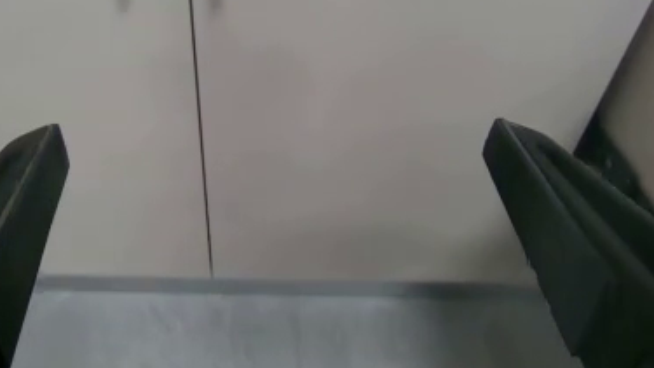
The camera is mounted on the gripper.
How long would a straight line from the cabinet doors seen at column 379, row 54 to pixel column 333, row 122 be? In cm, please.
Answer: 8.8 cm
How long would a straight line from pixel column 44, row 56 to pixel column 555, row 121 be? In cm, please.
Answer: 51.5 cm
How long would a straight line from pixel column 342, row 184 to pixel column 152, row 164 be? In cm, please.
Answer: 21.6 cm
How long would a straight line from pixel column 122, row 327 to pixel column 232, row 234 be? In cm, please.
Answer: 26.0 cm
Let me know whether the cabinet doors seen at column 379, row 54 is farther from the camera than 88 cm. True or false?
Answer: False
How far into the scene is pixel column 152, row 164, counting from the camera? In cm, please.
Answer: 60.7 cm
